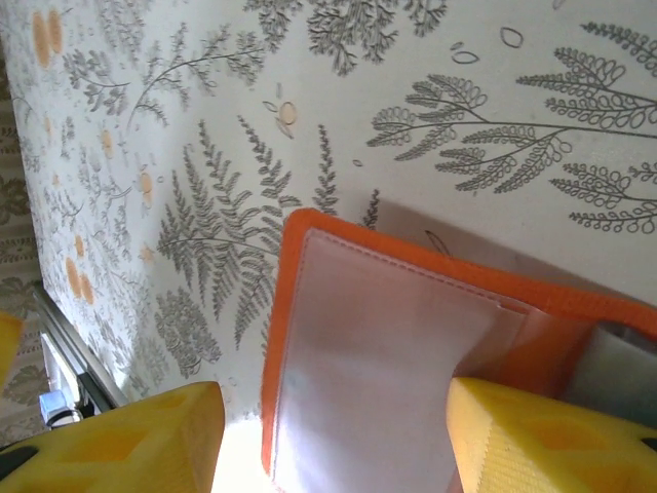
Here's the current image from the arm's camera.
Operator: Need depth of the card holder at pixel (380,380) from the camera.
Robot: Somewhere near 10.3 centimeters.
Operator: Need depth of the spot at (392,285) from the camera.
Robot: Somewhere near 9.3 centimeters.
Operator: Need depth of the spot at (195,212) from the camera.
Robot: Somewhere near 18.8 centimeters.
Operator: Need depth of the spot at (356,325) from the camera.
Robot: Somewhere near 10.2 centimeters.
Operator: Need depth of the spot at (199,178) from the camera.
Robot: Somewhere near 18.0 centimeters.
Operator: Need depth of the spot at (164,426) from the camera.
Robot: Somewhere near 6.9 centimeters.
